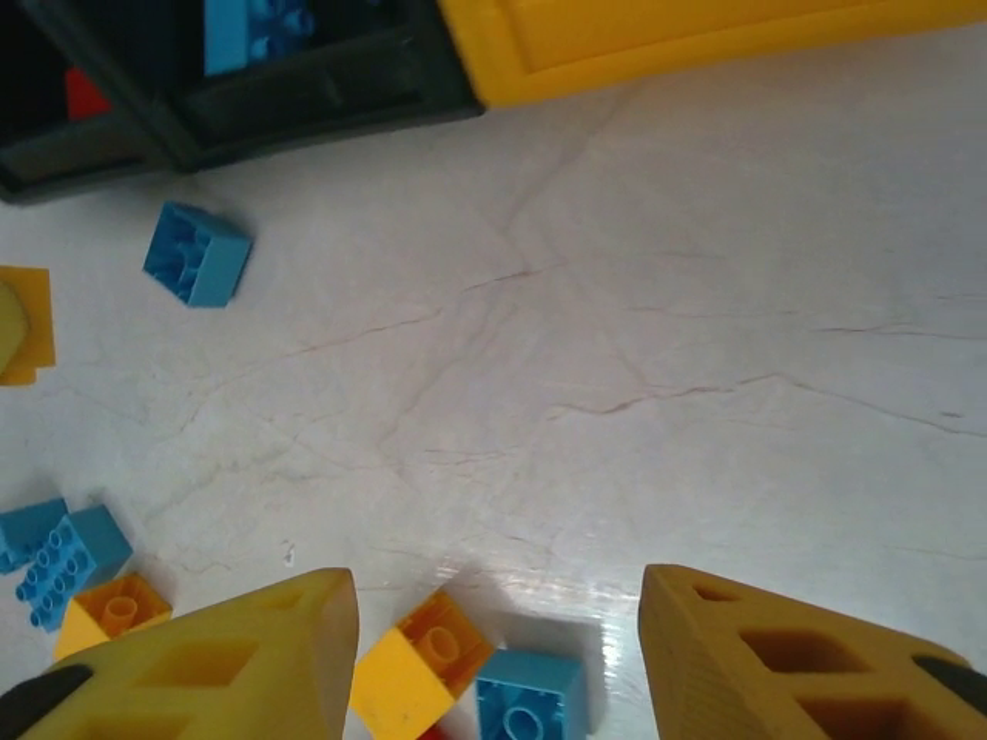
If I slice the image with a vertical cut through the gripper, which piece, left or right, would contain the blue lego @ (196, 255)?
Left.

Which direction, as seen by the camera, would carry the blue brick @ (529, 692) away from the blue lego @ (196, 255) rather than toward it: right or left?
Right.

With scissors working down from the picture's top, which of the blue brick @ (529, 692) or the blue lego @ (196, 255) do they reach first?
The blue lego.

